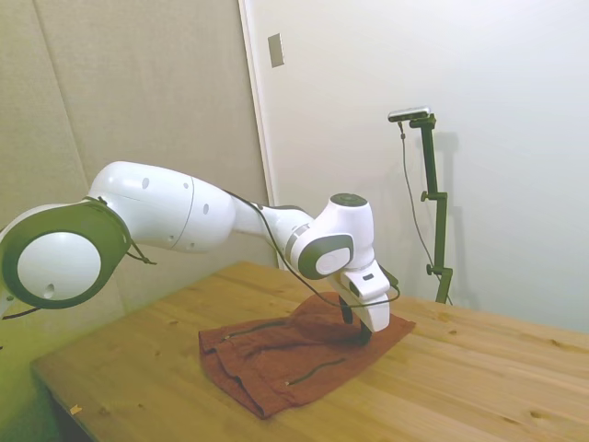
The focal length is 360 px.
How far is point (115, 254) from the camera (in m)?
0.390
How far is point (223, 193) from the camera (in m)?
0.515
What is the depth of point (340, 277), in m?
0.706
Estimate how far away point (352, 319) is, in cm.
85.0
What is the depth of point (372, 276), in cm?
68.3
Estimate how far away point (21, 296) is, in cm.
34.1
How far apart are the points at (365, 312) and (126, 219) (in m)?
0.468
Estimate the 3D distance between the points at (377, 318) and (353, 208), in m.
0.215
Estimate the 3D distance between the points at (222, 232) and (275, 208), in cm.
21.8
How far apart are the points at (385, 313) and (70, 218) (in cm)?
53.7
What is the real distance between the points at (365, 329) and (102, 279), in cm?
53.3
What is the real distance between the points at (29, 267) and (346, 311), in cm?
63.8
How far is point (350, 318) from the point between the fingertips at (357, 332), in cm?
3.7
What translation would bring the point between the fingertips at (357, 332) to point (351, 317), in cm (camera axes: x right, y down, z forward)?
-1.2, -3.0, 2.0
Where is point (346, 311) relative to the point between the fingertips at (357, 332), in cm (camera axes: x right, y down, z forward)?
-2.4, -4.7, 0.7
